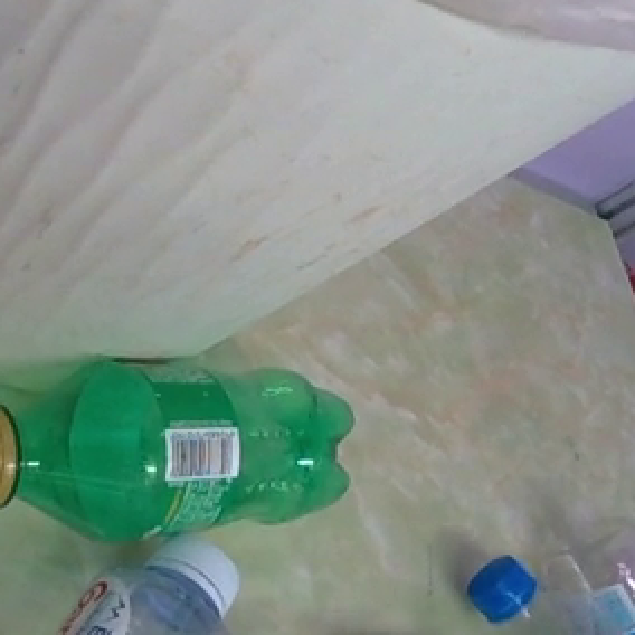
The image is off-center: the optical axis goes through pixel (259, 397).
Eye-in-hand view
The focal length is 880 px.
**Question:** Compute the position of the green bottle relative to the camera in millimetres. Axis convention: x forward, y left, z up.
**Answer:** (278, 40, -17)

